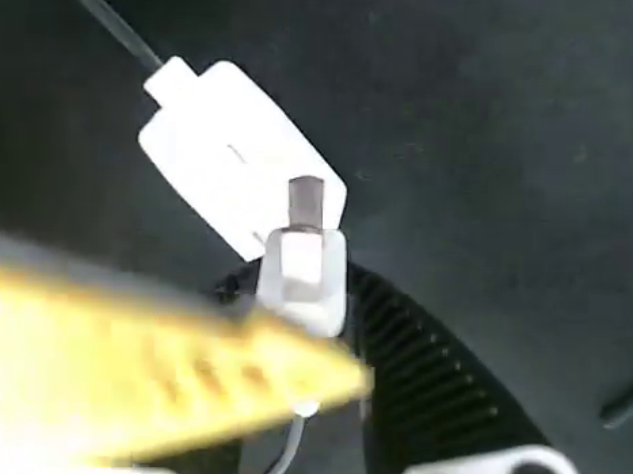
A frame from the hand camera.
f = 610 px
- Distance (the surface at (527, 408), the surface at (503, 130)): 10.5 cm
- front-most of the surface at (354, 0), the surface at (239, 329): the surface at (239, 329)
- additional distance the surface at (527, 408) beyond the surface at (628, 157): 5.4 cm
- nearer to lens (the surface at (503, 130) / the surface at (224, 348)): the surface at (224, 348)
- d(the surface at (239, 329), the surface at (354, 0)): 9.7 cm
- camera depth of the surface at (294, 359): 7.7 cm
